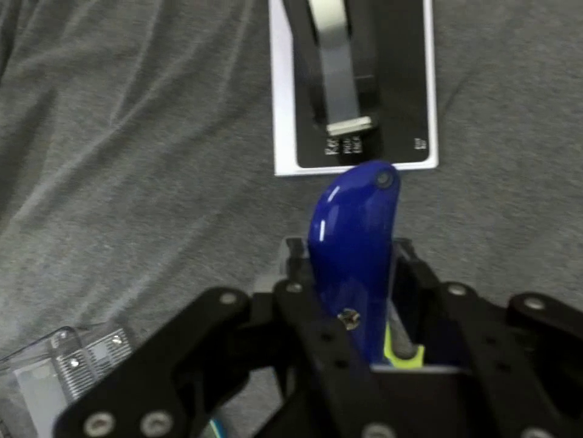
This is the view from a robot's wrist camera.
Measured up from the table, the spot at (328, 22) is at 69 millimeters.
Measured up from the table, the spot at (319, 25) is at 68 millimeters.
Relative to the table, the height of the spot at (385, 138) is 15 millimeters.
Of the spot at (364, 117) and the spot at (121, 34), the spot at (364, 117) is higher.
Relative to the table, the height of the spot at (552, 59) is 0 millimeters.
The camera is 363 millimeters above the table.
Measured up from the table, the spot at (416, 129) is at 16 millimeters.
